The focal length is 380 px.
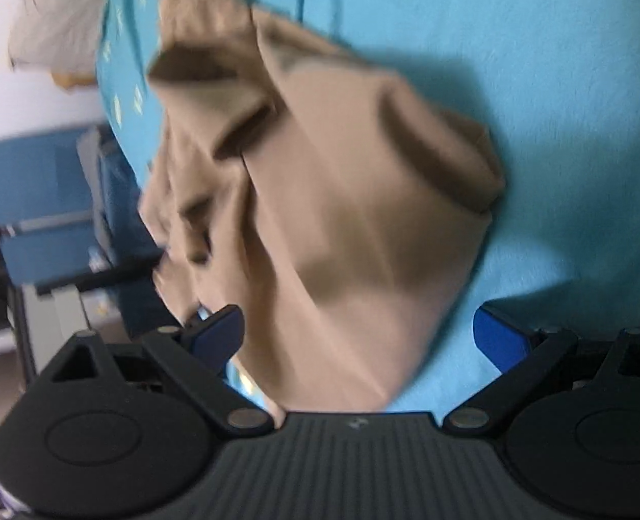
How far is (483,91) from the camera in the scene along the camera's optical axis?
133 millimetres

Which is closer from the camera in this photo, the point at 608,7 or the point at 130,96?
the point at 608,7

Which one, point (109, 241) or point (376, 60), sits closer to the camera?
point (376, 60)

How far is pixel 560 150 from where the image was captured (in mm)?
114

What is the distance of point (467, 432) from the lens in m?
0.055

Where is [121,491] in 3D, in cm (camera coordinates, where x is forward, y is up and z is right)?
(4.0, -3.3, -2.8)

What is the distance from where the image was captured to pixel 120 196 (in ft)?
3.481

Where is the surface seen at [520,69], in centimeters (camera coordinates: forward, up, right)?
(11.8, 7.2, 7.6)

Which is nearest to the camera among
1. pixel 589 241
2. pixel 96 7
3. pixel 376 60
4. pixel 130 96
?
pixel 589 241

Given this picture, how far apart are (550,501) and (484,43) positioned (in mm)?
155

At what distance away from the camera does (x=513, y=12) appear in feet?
0.365

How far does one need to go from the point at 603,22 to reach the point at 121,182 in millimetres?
1202

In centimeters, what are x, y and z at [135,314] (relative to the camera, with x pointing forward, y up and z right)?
(137.3, -22.9, -73.4)

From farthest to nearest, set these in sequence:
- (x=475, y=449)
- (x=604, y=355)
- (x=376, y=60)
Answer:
(x=376, y=60) → (x=604, y=355) → (x=475, y=449)

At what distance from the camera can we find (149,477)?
0.044 meters

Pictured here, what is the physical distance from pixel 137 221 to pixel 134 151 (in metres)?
0.559

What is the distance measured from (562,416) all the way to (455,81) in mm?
138

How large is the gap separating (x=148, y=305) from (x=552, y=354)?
60.04 inches

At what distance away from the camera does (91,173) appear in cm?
115.6

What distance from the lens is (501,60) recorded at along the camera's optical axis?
0.122 metres

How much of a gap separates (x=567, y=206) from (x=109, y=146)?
4.008 ft

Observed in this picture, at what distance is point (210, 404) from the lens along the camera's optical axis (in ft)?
0.216
